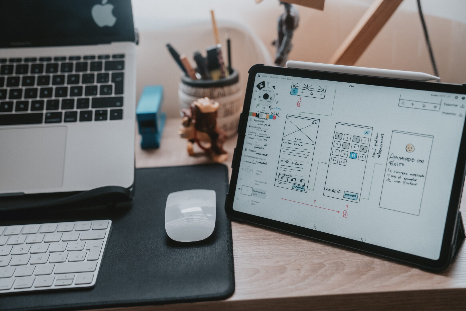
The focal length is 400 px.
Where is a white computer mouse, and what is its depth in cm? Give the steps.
Location: (190, 215)
Edges: (171, 238), (211, 190)
Size in pixels = √((211 - 171)² + (238 - 190)²) = 62 px
Actual size ≈ 7.3 cm
Distance from the camera = focal length · actual size / size in pixels = 400 · 7.3 / 62 = 47.1 cm
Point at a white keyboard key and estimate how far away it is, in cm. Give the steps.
Location: (75, 267)
Edges: (55, 269), (96, 265)
Size in pixels = √((96 - 55)² + (269 - 265)²) = 41 px
Actual size ≈ 4.3 cm
Distance from the camera = focal length · actual size / size in pixels = 400 · 4.3 / 41 = 42.0 cm
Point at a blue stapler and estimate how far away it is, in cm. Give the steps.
Location: (151, 116)
Edges: (149, 148), (152, 85)
Size in pixels = √((152 - 149)² + (148 - 85)²) = 63 px
Actual size ≈ 9.9 cm
Distance from the camera = focal length · actual size / size in pixels = 400 · 9.9 / 63 = 62.9 cm
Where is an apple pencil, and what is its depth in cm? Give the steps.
Location: (362, 70)
Edges: (286, 63), (439, 79)
Size in pixels = √((439 - 286)² + (79 - 63)²) = 154 px
Actual size ≈ 16.3 cm
Distance from the camera = focal length · actual size / size in pixels = 400 · 16.3 / 154 = 42.3 cm
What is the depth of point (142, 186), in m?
0.544
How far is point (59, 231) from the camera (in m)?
0.456
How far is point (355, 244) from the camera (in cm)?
42.3
